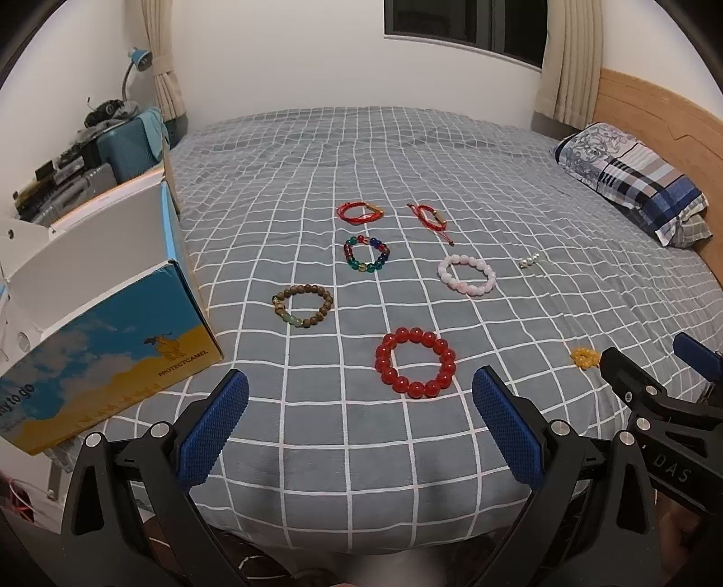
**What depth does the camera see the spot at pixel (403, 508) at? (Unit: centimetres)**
15.4

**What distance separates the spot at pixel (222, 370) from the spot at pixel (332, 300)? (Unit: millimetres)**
135

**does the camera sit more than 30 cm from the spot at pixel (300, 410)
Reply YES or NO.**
NO

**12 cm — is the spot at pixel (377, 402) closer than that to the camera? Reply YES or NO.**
NO

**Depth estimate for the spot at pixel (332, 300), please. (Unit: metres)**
0.295

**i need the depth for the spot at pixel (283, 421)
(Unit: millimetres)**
193

